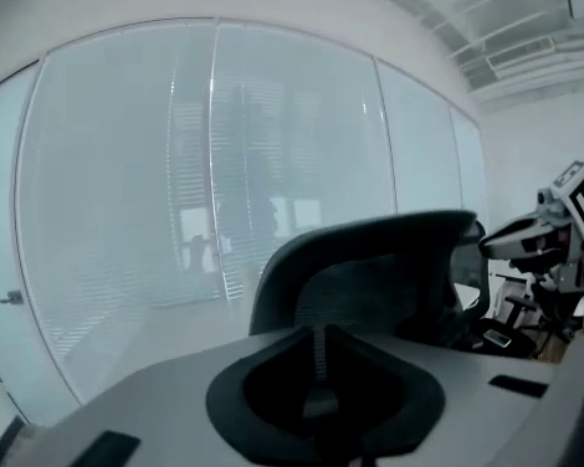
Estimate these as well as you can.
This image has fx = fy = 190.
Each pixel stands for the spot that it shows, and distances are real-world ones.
How much is the distance from point (184, 241) to point (398, 176)?

about 1280 mm

How far off is point (184, 241) from whoever took this picture?

about 749 mm

Is point (235, 222) further away from the camera than point (493, 198)?

no

camera to point (349, 121) distance pls

about 970 mm

Determine whether point (398, 176) is positioned at a distance of less than 790 mm from the camera.

no

what's the real distance point (148, 198) to point (493, 198)

about 3791 mm

Please estimate how far point (235, 222) lies from point (349, 121).

about 853 mm

